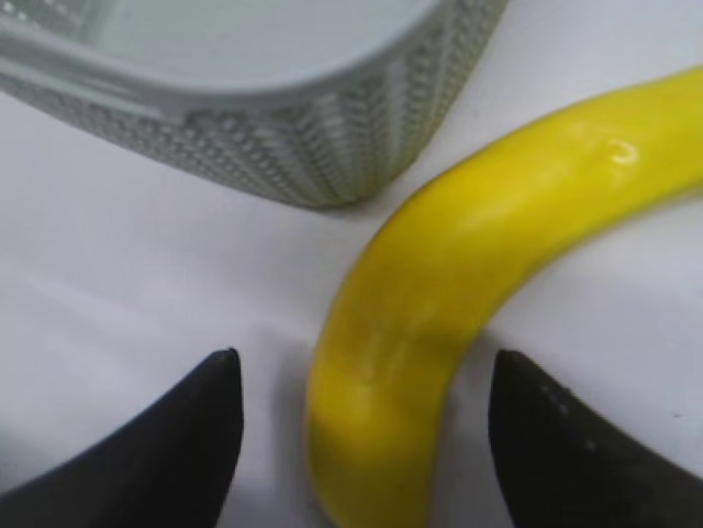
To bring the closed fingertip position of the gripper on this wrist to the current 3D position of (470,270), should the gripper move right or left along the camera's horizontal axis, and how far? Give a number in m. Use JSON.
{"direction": "right", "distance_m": 0.024}

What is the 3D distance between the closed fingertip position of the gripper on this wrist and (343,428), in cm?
0.7

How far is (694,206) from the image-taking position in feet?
0.49

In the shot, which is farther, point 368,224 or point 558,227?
point 368,224

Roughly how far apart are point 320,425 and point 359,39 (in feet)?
0.39

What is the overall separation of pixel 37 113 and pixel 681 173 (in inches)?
7.37

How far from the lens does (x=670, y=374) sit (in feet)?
0.45

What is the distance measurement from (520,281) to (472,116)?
5.9 centimetres

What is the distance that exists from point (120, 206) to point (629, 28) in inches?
6.49

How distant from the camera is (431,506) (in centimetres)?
13.5

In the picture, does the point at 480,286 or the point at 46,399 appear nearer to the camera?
the point at 480,286

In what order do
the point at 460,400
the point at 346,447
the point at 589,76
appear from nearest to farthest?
the point at 346,447
the point at 460,400
the point at 589,76

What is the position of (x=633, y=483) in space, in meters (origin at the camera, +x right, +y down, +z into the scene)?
(0.036, 0.031, 0.070)

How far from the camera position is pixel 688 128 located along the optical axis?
123mm

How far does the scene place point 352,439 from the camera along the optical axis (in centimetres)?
11.8

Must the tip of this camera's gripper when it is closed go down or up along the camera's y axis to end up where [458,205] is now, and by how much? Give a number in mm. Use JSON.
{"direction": "up", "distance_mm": 44}

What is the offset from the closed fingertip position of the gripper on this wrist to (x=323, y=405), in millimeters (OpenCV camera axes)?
(-9, 1, 3)

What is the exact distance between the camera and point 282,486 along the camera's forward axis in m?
0.14

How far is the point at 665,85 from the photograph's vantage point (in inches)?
5.09

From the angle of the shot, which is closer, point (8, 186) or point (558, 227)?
point (558, 227)

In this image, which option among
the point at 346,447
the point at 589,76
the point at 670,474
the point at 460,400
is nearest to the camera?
the point at 670,474

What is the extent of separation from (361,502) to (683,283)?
0.10m

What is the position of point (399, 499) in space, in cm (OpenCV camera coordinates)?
(1.0, 5.5, 11.8)

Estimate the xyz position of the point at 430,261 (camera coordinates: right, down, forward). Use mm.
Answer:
(18, 4, 121)

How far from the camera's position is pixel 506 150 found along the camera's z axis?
129mm

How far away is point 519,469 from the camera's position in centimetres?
10.1

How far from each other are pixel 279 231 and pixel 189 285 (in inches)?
1.19
